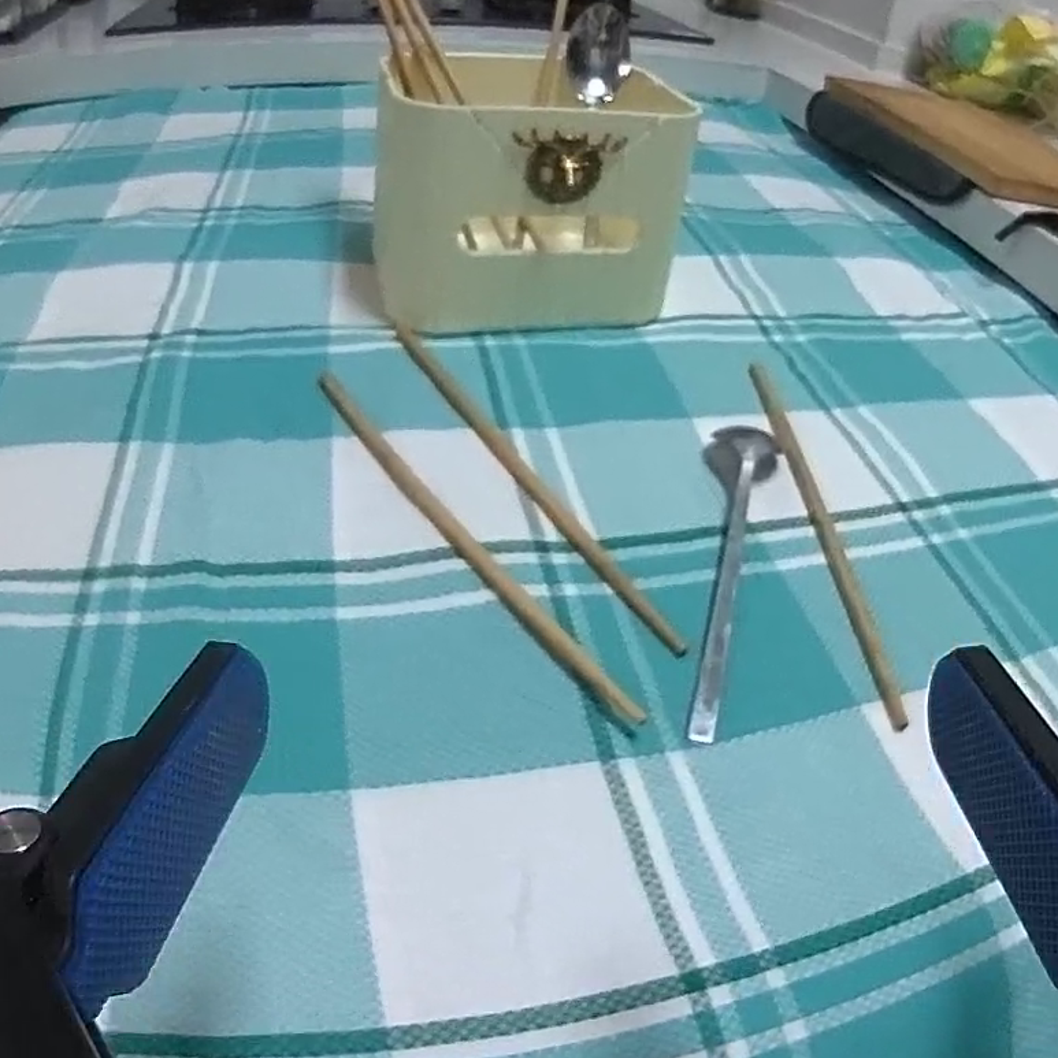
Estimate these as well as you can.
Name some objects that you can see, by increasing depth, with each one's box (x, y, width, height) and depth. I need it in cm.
- wooden chopstick: [319, 372, 328, 355]; 27.5 cm
- metal spoon: [687, 426, 90, 319]; 36.6 cm
- cream utensil holder: [374, 55, 325, 279]; 40.7 cm
- metal spoon: [565, 1, 66, 107]; 47.8 cm

